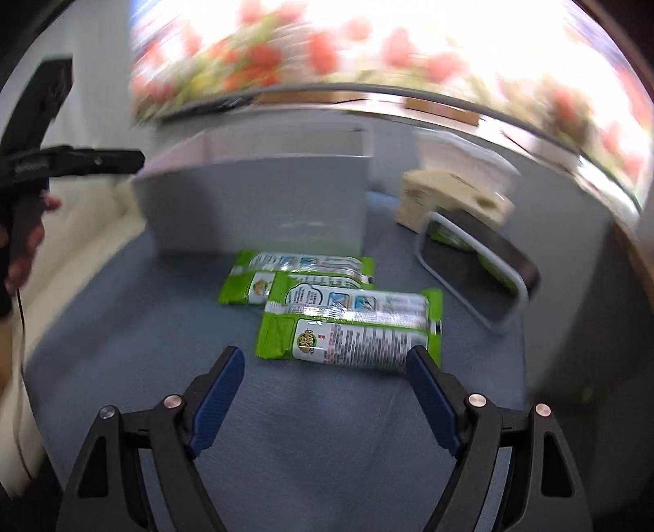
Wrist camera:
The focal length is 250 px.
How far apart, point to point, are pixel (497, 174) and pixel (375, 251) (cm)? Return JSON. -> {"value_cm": 18.6}
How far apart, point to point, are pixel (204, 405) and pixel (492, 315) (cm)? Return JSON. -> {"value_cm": 25.4}
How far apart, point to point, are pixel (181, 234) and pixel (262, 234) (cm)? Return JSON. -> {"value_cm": 11.7}
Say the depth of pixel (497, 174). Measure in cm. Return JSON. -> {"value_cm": 22.5}
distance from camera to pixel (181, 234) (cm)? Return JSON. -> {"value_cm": 28.7}
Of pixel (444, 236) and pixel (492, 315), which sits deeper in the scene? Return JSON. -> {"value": "pixel (444, 236)"}
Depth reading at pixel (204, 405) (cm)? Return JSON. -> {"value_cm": 6.7}
